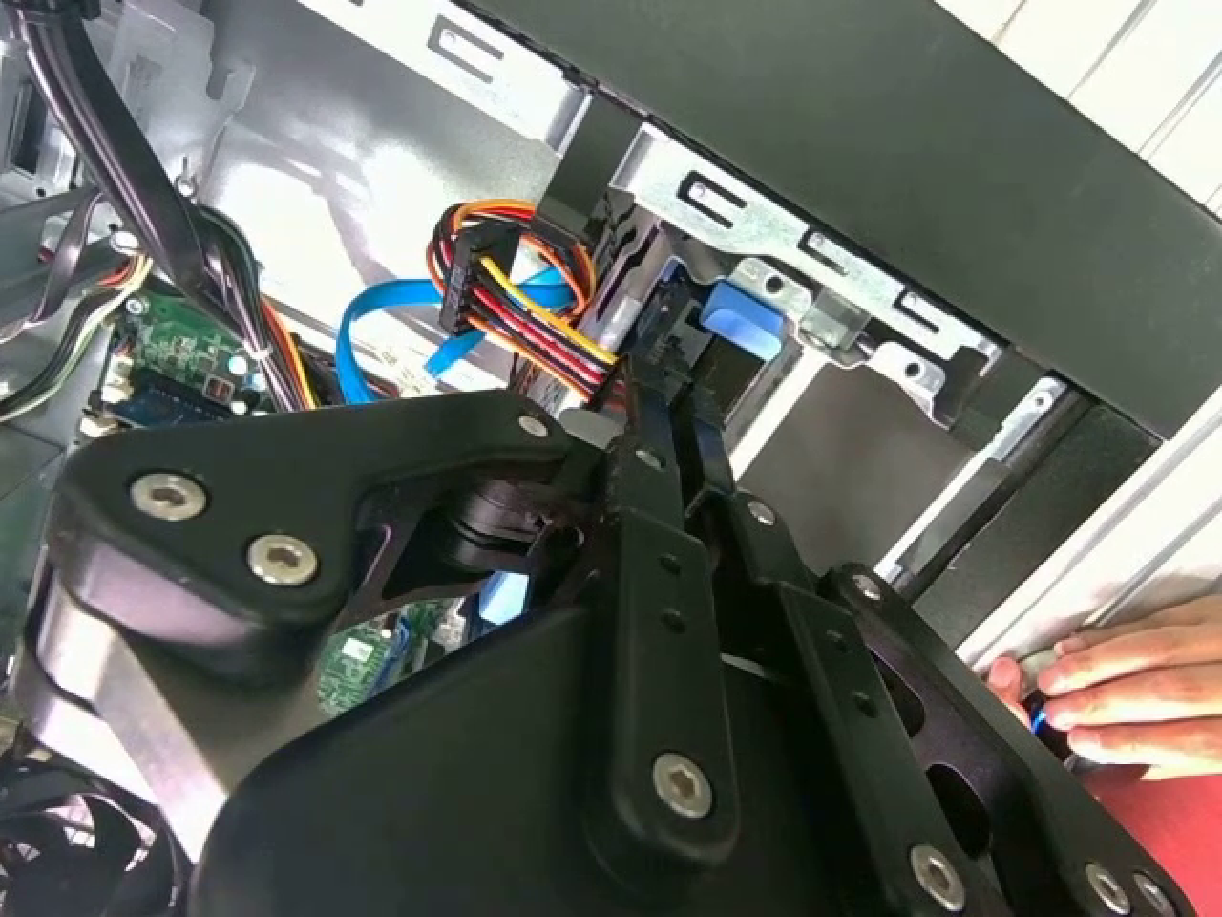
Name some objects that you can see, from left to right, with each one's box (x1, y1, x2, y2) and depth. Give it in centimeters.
- black cable bundle: [0, 290, 115, 416], 28.7 cm
- black cable bundle: [2, 0, 307, 411], 22.1 cm
- green circuit board: [111, 294, 271, 426], 30.6 cm
- green circuit board: [319, 602, 449, 716], 38.2 cm
- blue flat cable: [367, 615, 412, 699], 36.1 cm

